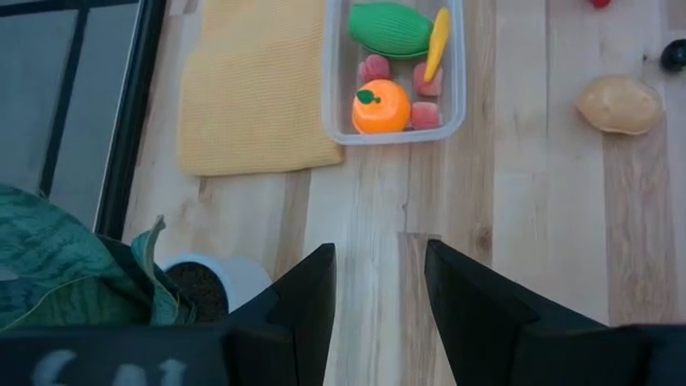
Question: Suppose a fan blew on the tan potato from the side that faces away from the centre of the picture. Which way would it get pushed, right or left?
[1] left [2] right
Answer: 1

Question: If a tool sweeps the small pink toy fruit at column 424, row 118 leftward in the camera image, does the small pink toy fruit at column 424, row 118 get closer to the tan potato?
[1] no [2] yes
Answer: 1

